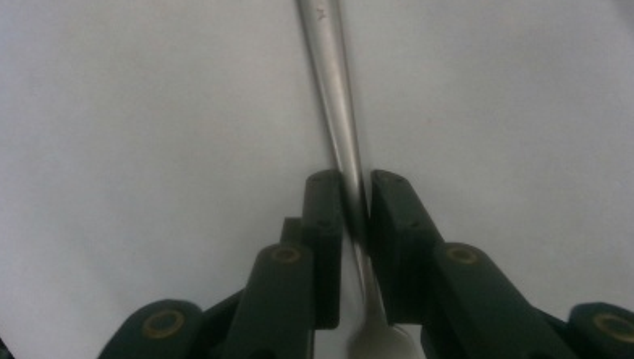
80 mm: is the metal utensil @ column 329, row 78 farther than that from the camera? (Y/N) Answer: Y.
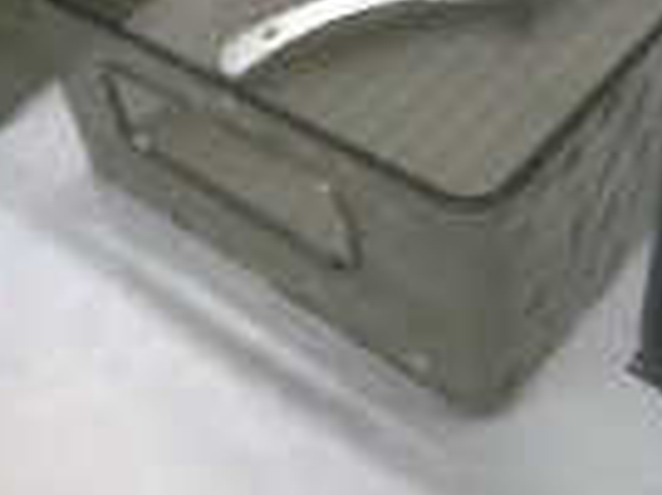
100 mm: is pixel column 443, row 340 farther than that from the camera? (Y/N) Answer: Y.
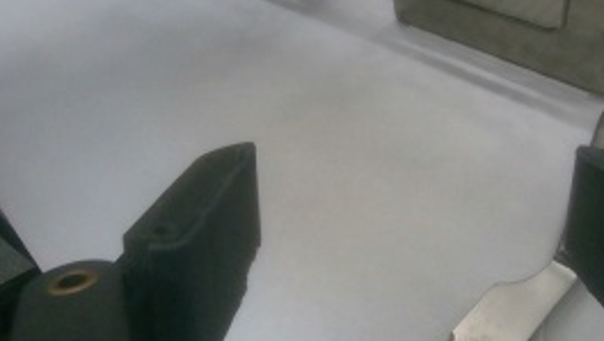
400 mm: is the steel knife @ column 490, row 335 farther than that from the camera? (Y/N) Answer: N.
